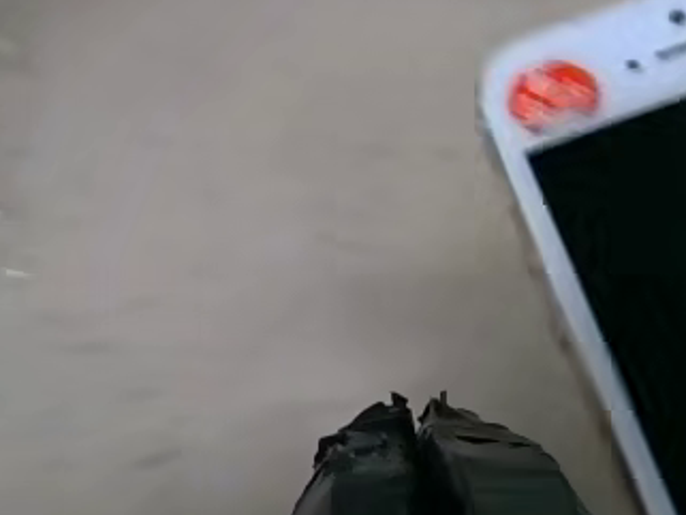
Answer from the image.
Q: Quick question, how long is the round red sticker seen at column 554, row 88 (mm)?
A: 12 mm.
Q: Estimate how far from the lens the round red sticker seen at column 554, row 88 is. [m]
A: 0.116 m.
